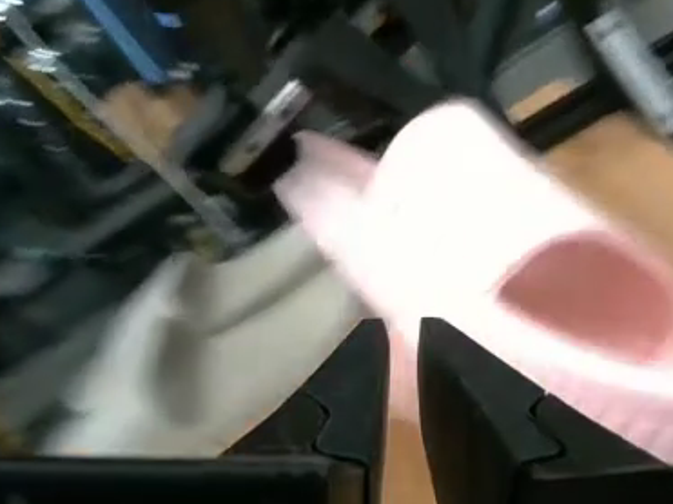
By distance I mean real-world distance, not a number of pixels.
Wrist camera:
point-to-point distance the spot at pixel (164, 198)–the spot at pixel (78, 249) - 8.6 in
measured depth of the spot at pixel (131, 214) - 45.9 in
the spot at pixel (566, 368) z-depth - 5.7 in
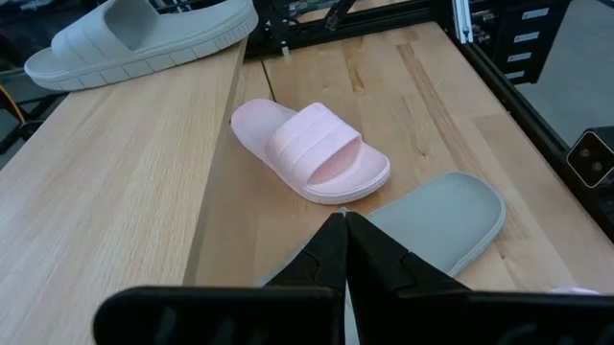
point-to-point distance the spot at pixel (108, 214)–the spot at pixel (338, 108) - 13.9 in
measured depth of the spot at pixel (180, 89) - 11.9 in
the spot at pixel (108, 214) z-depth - 8.1 in
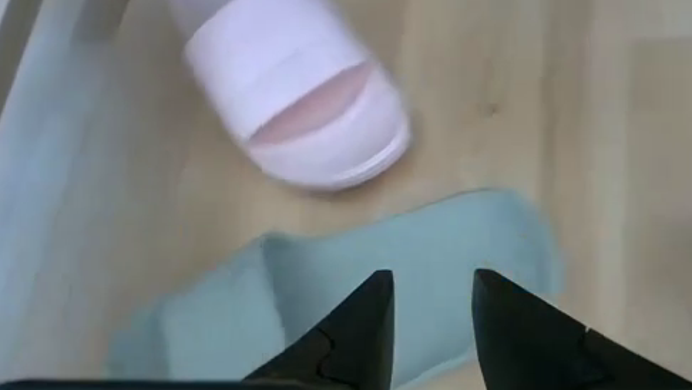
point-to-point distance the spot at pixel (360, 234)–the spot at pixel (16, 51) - 6.8 in
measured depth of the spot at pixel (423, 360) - 9.0 in
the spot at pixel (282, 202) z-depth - 12.0 in
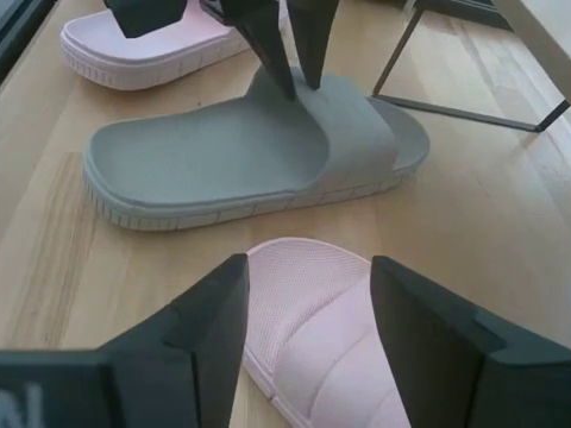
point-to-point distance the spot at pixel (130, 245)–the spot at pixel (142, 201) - 1.3 in
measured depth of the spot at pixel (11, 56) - 12.0 in
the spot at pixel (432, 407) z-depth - 3.0 in
